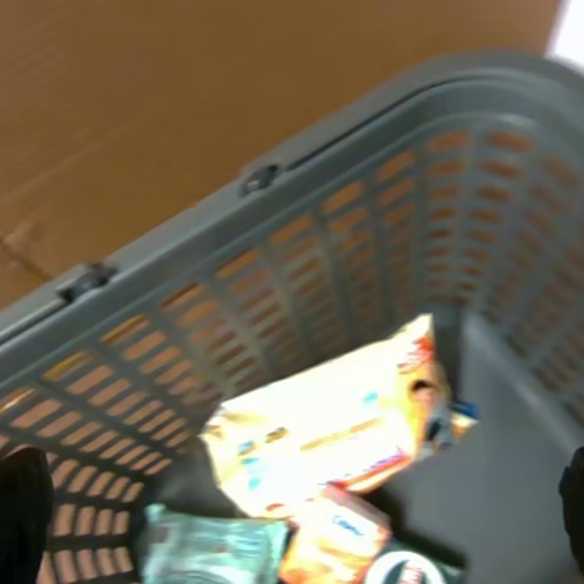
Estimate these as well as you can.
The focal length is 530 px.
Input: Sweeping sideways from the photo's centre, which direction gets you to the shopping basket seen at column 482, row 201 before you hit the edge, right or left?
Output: right
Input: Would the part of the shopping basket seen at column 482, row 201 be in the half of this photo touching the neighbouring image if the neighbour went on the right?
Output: yes
